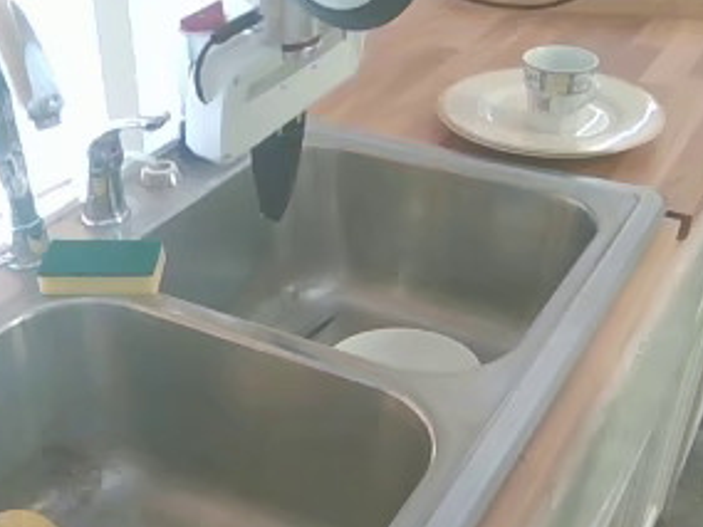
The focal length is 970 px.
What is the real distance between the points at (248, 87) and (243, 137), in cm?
3.6
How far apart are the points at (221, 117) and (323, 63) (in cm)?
13.2
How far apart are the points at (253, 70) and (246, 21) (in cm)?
3.4
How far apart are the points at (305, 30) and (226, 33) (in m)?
0.06
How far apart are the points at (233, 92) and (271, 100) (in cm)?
5.3
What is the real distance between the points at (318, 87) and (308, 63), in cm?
3.1
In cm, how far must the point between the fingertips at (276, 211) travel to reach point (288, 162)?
5.3
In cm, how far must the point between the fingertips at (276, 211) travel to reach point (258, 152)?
6.9
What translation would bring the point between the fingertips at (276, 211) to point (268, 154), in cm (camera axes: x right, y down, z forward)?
-0.6, -4.0, -5.7
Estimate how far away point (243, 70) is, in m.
0.68
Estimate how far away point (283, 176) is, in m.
0.80
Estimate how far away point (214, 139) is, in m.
0.69
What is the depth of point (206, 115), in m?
0.69
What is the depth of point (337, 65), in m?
0.79
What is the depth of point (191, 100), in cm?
68.7
